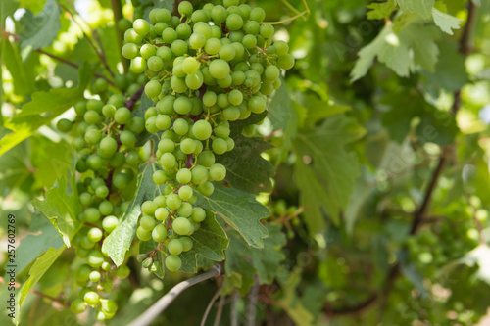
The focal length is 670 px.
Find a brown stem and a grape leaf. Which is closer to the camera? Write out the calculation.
Brown stem: at (90, 42), depth ≈ 51.3 cm
Grape leaf: at (326, 168), depth ≈ 61.9 cm
Depths: 51.3 < 61.9
Closer to the camera: brown stem
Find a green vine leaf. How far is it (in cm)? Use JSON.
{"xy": [130, 217], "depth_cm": 41.4}
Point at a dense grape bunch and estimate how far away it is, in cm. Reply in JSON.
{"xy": [102, 187], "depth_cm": 43.6}
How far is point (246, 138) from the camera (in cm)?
44.0
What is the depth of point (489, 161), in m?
0.75
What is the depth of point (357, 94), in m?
0.77
